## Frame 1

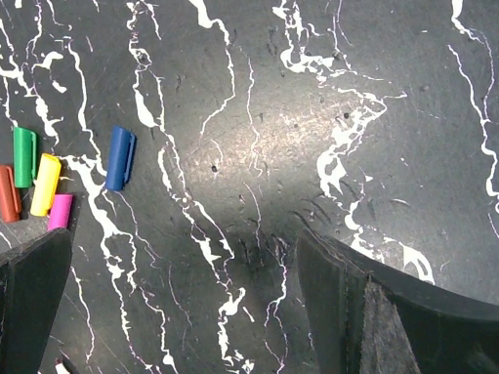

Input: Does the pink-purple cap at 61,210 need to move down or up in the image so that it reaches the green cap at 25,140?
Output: up
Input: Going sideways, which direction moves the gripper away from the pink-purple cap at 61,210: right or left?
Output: right
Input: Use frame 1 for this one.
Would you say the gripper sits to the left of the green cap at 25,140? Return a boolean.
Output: false
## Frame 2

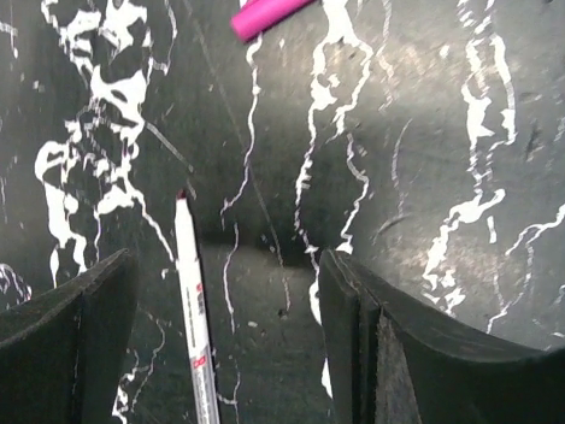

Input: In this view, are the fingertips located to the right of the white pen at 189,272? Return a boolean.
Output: true
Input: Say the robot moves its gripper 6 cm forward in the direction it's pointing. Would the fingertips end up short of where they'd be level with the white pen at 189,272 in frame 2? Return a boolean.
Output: false
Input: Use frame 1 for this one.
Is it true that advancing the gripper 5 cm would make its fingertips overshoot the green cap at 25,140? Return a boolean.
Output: false
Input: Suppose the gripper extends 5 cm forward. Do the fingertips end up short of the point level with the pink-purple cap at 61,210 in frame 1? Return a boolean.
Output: true
